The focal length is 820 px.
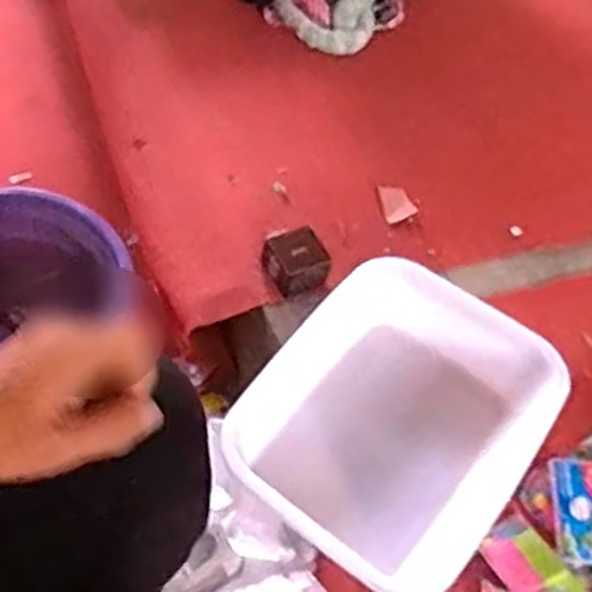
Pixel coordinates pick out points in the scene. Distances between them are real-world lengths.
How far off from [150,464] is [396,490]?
34.5 cm

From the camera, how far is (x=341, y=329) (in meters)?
0.81

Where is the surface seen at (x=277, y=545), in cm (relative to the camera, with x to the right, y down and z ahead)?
(-2.3, 24.9, 85.6)

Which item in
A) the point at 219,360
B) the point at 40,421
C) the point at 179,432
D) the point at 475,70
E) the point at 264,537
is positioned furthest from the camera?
the point at 475,70

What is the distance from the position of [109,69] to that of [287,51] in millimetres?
251

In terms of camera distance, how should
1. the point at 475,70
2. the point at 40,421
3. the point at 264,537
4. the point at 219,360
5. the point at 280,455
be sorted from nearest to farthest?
the point at 40,421 → the point at 280,455 → the point at 264,537 → the point at 219,360 → the point at 475,70

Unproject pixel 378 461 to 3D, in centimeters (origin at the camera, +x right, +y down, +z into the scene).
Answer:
(6.9, 14.8, 77.8)

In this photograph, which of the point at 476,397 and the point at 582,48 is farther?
the point at 582,48

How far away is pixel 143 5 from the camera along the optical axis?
116.7cm

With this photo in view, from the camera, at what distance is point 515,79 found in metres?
1.22

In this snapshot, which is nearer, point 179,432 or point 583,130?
point 179,432

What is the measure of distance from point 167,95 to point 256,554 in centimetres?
57.5

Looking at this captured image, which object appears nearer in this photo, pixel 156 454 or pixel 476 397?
pixel 156 454

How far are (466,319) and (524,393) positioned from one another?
0.270ft

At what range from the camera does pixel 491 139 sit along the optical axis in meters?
1.20

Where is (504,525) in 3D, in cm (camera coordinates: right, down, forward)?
(17.5, 19.7, 77.5)

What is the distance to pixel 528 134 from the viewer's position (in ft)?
3.98

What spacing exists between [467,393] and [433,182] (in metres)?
0.47

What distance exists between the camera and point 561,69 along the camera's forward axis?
4.083 feet

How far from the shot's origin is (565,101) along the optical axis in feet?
4.04

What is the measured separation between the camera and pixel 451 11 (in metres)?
1.22

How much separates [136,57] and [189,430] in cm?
77.9

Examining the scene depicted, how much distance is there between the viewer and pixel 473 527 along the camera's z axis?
0.70 metres
